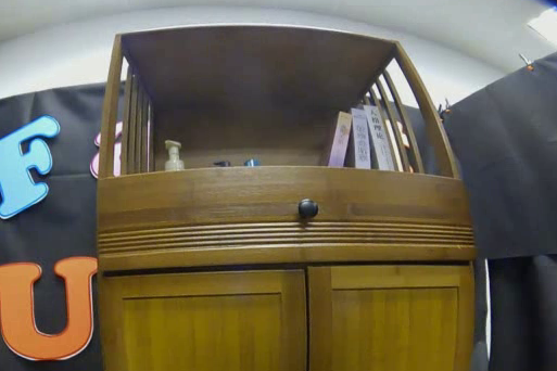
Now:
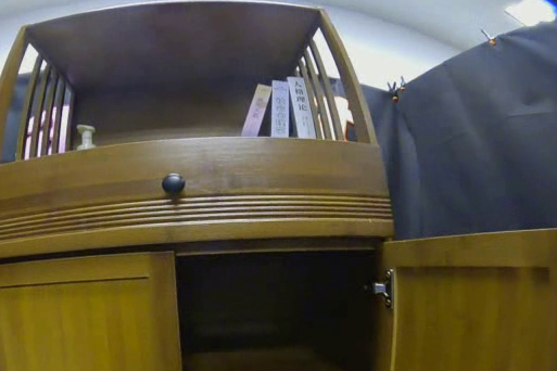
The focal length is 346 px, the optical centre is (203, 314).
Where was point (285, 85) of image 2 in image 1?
[362, 113]
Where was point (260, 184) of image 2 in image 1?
[375, 213]
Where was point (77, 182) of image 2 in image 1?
[211, 200]
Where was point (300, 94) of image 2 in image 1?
[376, 123]
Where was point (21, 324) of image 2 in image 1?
[147, 335]
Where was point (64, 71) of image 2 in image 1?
[148, 85]
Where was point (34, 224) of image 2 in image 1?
[167, 237]
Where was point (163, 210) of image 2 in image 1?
[296, 232]
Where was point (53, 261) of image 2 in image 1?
[189, 275]
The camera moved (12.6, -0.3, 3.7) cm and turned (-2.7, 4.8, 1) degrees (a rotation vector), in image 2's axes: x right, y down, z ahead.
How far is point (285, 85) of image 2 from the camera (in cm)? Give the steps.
In image 1: (362, 113)
Lens distortion: too large to triangulate
Depth: about 55.6 cm
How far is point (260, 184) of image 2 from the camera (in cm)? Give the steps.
In image 1: (375, 213)
Lens distortion: too large to triangulate
Depth: about 38.1 cm
